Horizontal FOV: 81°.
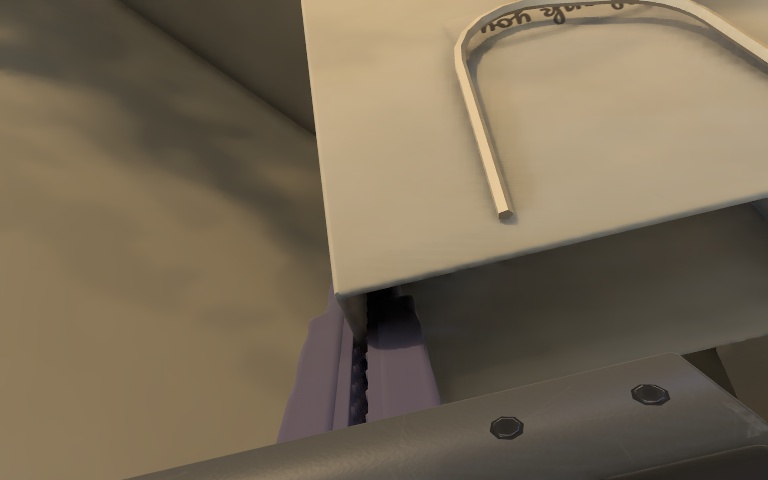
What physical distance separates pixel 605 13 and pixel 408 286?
136mm

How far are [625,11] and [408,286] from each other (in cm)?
14.0

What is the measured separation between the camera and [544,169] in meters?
0.120

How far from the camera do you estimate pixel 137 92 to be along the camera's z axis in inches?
20.63

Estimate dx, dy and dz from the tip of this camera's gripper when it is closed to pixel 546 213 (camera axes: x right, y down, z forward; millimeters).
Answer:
(46, -29, -74)

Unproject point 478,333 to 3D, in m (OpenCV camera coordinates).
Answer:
(0.042, 0.041, 0.198)

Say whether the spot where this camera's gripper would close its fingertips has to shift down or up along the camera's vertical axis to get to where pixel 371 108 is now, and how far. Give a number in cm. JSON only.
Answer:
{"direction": "up", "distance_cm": 6.7}

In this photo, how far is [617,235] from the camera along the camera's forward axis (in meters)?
0.217

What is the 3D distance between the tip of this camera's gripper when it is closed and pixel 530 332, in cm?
7.2

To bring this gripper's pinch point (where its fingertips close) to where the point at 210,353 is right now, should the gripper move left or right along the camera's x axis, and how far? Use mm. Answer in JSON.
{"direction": "left", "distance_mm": 109}

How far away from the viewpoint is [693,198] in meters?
0.106

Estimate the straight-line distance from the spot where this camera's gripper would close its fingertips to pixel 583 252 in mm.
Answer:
107

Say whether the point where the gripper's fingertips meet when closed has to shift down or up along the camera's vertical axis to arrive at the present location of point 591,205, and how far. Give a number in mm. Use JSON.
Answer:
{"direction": "up", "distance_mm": 31}

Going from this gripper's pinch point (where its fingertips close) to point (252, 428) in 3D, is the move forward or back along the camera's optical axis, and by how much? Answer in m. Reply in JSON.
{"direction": "forward", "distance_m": 0.088}

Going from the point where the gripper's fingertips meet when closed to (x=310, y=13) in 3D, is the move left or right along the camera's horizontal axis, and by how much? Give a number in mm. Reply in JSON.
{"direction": "left", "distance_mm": 27}

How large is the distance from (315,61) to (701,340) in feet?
0.619

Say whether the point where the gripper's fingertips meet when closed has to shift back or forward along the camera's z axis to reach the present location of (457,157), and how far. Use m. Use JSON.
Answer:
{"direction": "back", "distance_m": 0.056}

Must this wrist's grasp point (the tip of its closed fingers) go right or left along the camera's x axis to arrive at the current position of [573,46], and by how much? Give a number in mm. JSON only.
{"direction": "right", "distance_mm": 70}

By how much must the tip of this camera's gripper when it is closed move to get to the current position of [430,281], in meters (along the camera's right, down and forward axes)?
(0.029, -0.003, 0.034)

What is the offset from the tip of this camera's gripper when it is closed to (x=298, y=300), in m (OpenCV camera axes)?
(-0.066, 0.028, 0.193)
